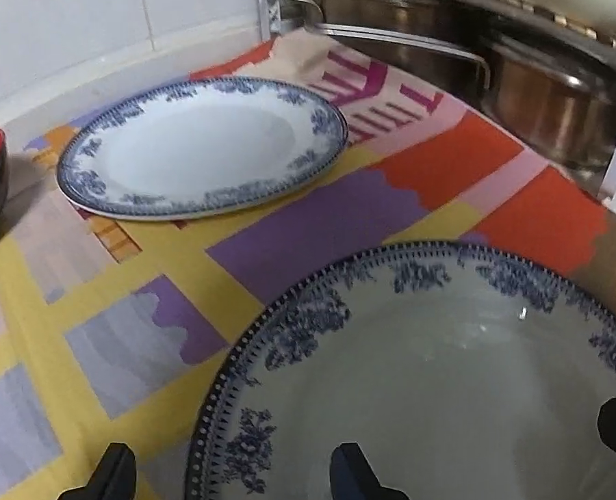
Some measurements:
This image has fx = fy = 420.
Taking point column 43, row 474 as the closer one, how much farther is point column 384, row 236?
approx. 4.3 inches
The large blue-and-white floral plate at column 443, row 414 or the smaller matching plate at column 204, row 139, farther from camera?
the smaller matching plate
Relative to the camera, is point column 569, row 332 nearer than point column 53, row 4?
yep
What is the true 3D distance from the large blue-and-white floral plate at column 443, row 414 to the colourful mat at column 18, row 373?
approx. 7.7 inches
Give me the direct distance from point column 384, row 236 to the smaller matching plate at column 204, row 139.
approx. 6.4 inches
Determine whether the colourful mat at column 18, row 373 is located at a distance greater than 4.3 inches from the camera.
yep
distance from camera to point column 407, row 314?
approx. 6.8 inches
